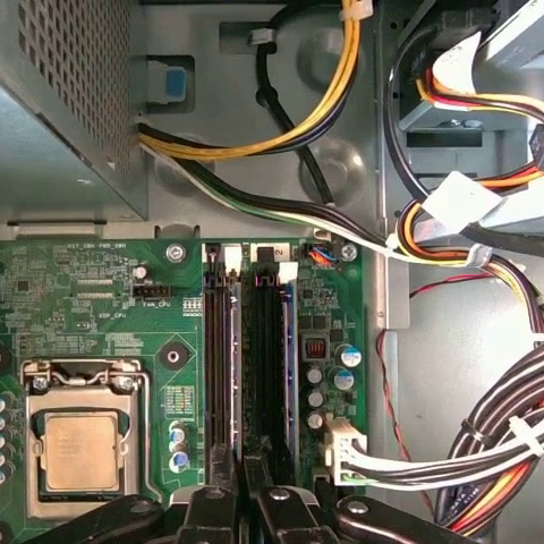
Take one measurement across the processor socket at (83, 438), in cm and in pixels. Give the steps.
Physical size ≈ 4.7 cm
Opposite edges: (26, 440), (142, 436)
Size in pixels = sqrt((142 - 26)^2 + (440 - 436)^2) = 116 px
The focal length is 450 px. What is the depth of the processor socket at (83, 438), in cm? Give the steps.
Depth = focal length * physical size / size in pixels = 450 * 4.7 / 116 = 18.2 cm
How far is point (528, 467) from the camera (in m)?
0.134
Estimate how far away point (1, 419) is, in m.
0.181
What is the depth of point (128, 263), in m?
0.190
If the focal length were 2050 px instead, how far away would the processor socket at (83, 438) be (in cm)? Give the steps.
Depth = focal length * physical size / size in pixels = 2050 * 4.7 / 116 = 83.1 cm
